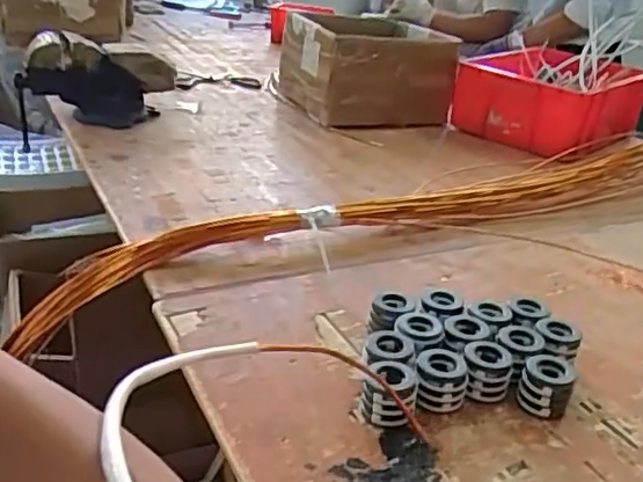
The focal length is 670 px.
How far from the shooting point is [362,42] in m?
1.477

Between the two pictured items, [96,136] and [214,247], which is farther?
[96,136]

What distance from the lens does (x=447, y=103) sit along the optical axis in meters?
1.633

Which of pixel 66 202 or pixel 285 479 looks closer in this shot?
pixel 285 479

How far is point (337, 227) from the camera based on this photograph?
0.963m

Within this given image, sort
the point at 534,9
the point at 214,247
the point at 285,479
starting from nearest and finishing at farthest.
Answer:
the point at 285,479
the point at 214,247
the point at 534,9

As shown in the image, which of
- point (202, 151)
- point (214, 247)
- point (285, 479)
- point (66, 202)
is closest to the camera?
point (285, 479)

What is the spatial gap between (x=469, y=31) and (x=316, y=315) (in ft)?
6.612

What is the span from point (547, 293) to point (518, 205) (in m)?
0.301

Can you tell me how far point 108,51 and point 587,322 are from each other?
1.061 meters

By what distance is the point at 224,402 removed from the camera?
61.1 cm

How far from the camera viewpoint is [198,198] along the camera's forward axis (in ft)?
3.501

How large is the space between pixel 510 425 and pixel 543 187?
25.35 inches

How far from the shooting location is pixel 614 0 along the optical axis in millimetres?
2041

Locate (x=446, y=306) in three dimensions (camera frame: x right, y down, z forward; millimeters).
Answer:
(136, 72, 724)

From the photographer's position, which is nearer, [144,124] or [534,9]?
[144,124]

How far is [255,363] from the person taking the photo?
2.228ft

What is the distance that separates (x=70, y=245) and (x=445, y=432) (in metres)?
1.022

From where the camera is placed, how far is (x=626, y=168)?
1.289m

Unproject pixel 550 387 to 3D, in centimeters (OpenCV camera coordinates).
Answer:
(21.6, 13.8, 61.8)

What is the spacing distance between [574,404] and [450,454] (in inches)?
6.37

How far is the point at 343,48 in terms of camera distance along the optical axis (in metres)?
1.434

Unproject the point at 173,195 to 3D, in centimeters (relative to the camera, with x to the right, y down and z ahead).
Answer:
(-23.2, -7.1, 106.4)
